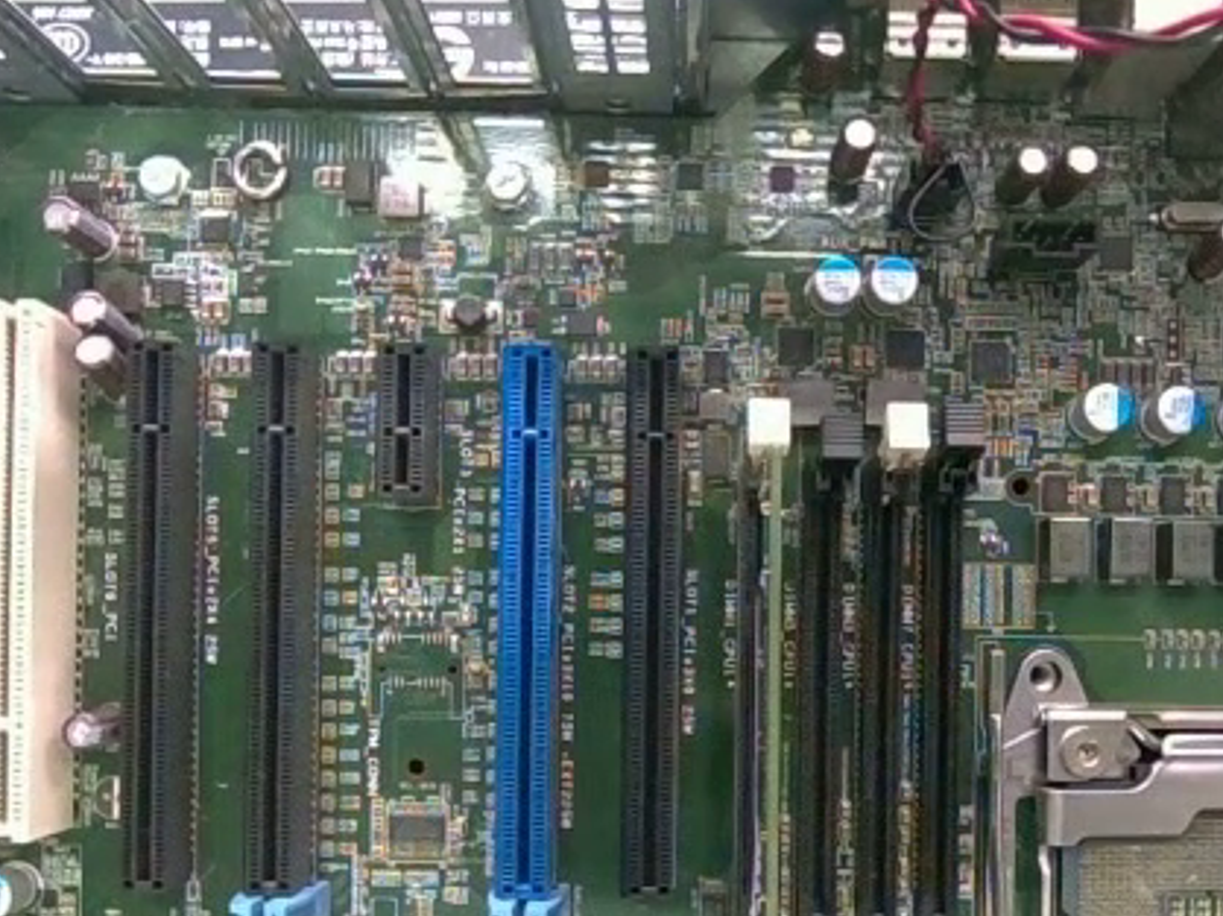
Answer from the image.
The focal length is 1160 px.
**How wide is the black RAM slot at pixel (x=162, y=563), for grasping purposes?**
1.2 cm.

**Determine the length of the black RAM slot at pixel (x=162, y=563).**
8.9 cm.

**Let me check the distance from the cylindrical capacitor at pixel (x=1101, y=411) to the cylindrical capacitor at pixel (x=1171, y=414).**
1.2 cm.

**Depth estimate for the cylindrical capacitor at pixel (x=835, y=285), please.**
19.0 cm.

